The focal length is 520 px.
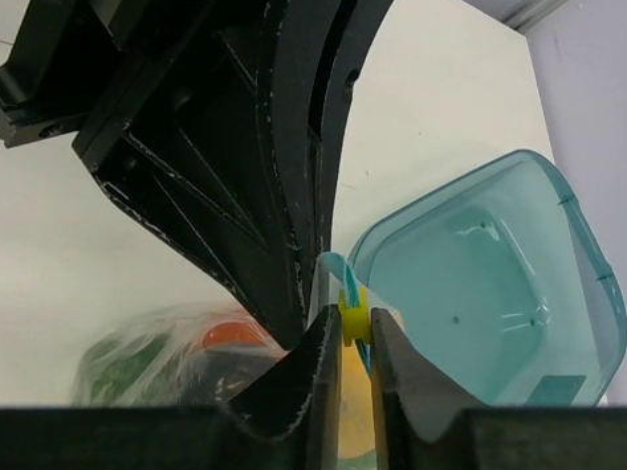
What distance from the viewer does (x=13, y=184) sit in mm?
339

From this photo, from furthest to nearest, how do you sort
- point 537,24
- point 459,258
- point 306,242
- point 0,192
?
point 537,24
point 459,258
point 0,192
point 306,242

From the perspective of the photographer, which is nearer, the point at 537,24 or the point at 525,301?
the point at 525,301

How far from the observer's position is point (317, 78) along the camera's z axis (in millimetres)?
130

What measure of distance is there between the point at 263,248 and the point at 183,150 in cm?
3.4

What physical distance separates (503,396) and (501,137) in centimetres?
34.4

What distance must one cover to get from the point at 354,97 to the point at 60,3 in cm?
44.7

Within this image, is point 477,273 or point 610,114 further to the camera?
point 610,114

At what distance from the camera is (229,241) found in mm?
156

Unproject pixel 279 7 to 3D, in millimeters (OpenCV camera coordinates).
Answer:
(-6, -43, 100)

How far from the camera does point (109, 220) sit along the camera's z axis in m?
0.36

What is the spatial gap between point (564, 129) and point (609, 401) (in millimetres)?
390

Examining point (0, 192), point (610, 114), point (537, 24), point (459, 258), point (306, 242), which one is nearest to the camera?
point (306, 242)

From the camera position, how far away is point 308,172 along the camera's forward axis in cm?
13.9

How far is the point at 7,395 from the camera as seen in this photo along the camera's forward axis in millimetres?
302

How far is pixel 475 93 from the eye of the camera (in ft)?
2.21

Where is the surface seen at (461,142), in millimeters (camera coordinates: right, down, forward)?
(181, -113, 622)

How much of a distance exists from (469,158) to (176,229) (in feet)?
1.72

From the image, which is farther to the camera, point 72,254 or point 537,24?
point 537,24

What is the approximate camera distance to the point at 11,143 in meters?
0.14

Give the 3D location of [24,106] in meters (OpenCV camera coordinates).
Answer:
(-0.069, -0.031, 0.132)

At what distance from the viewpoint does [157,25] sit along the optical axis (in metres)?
0.11

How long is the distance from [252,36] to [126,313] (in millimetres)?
274
